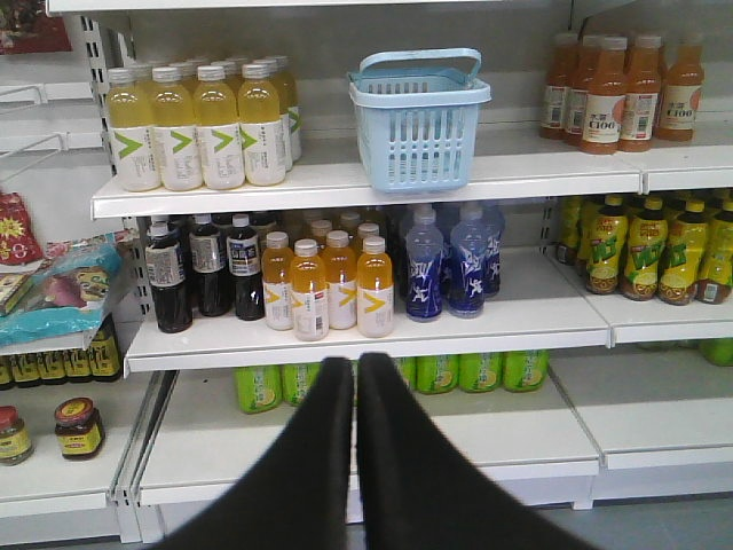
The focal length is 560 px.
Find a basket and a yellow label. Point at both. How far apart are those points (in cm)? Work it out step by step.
Basket: pixel (416, 114), depth ~ 79.9 cm
Yellow label: pixel (85, 444), depth ~ 110.6 cm
Difference in the image plane ~ 83.1 cm
Depth difference = 110.6 - 79.9 = 30.7 cm
Distance = sqrt(difference in the image plane**2 + depth difference**2) = sqrt(83.1**2 + 30.7**2) = 88.6 cm
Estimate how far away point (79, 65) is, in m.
1.116
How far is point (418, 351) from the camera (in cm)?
104.3
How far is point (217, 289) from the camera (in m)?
1.107
